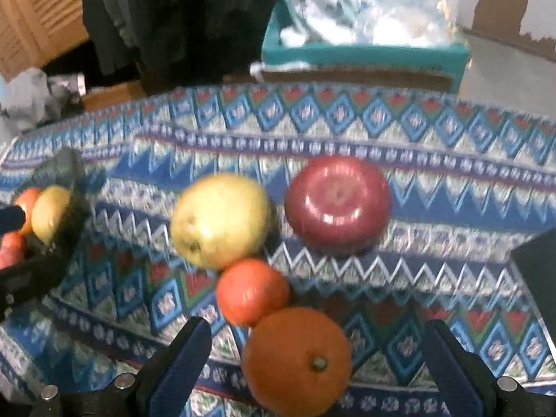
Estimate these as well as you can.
Picture a shutter sliding down over the image from the top. Which gets covered first: the red apple located at x=340, y=202 or the large orange located at x=298, y=362?
The red apple
Which is horizontally closer to the left edge of the image, the red apple located at x=340, y=202 or the yellow apple located at x=220, y=226?
The yellow apple
Which way would a fan aimed from the red apple located at x=340, y=202 at the yellow apple located at x=220, y=226 push the air, left or right as seen by the camera?
Left
